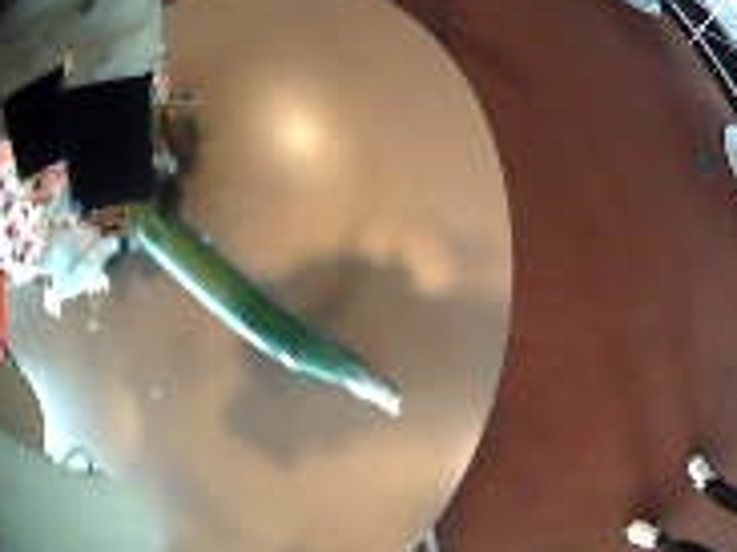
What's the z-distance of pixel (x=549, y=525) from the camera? Approximately 72.8 cm.
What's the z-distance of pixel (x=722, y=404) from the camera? Approximately 66.8 cm.
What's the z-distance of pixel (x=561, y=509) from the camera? Approximately 73.1 cm.
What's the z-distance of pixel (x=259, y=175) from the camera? Approximately 29.3 cm.
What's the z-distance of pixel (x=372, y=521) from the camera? Approximately 23.0 cm.
